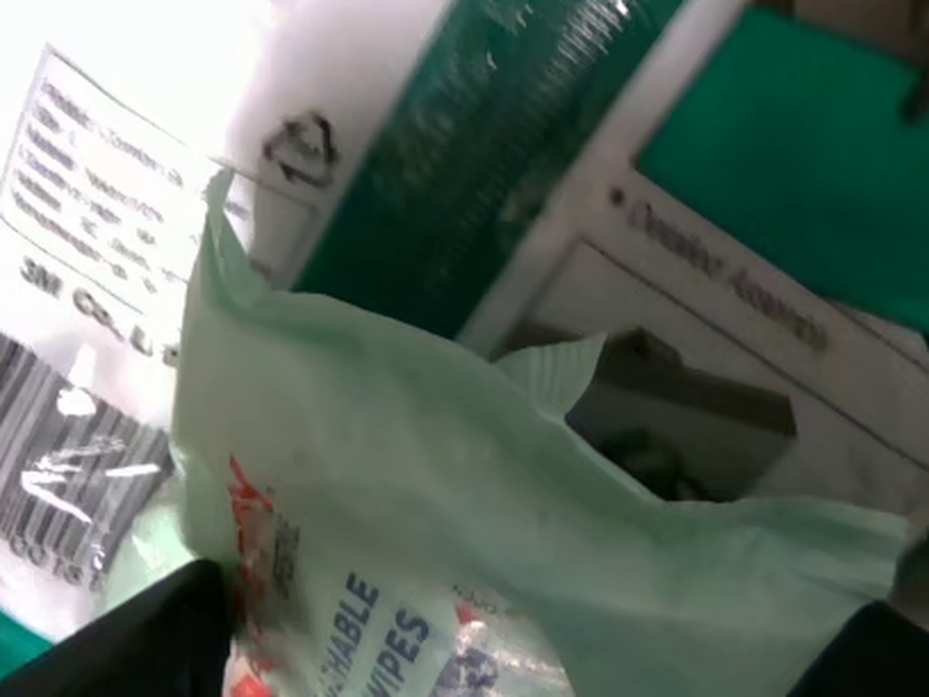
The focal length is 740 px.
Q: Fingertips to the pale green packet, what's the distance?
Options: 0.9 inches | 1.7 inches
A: 0.9 inches
